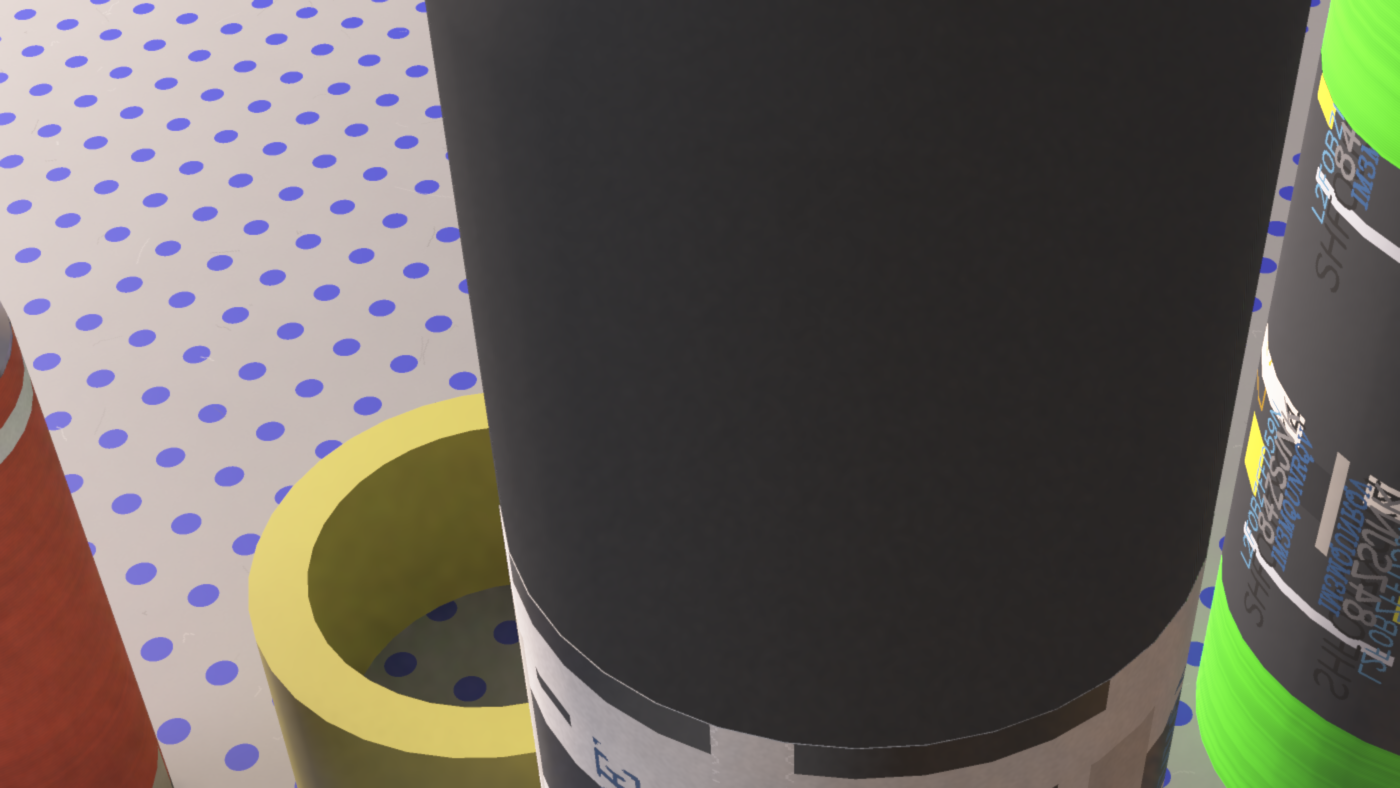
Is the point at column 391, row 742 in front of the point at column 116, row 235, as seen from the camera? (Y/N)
Y
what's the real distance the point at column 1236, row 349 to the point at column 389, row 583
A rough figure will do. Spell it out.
ten inches
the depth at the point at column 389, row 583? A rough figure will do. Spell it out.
seventeen inches
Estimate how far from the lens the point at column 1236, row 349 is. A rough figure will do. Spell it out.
eight inches
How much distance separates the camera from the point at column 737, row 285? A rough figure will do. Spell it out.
seven inches
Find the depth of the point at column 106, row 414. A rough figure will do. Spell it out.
nineteen inches
